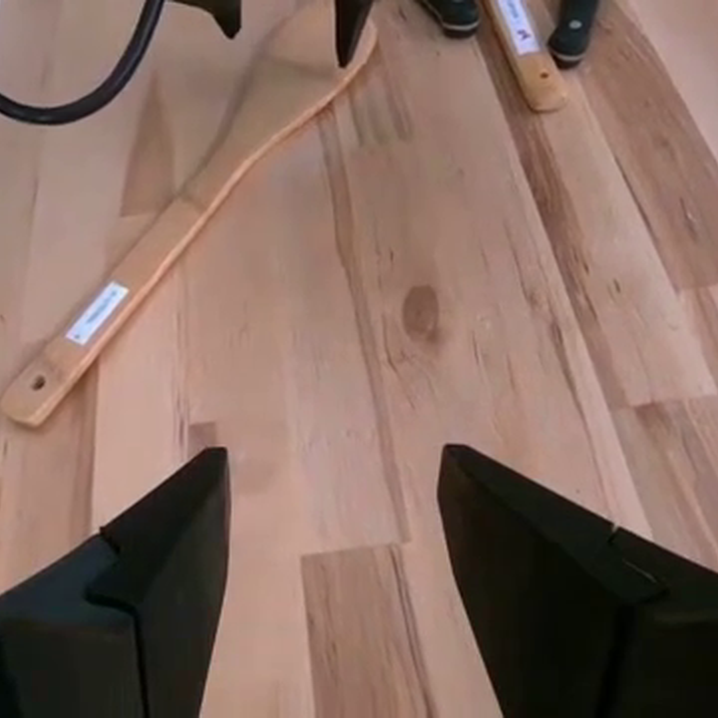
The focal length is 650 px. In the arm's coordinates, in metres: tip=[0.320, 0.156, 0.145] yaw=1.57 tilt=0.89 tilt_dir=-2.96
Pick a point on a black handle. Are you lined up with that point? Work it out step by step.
Black handle: pixel (571, 38)
Spot straight below the gripper: (407, 605)
Error right in the picture ≈ 0.115 m
Error up in the picture ≈ 0.282 m
Picture right, in the arm's axes = (cos(yaw), sin(yaw)) = (cos(1.57), sin(1.57)) = (0.001, 1.000)
Picture up, in the arm's axes = (-sin(yaw), cos(yaw)) = (-1.000, 0.001)
Move = error right × picture right + error up × picture up = 0.115 × (0.001, 1.000) + 0.282 × (-1.000, 0.001) = (-0.282, 0.115) m
New position = tip + move = (0.320, 0.156) + (-0.282, 0.115) = (0.038, 0.271) m
Length of the move = √((-0.282)² + 0.115²) = 0.305 m
Lined up (within 0.02 m)? 0.305 ≥ 0.02, so no
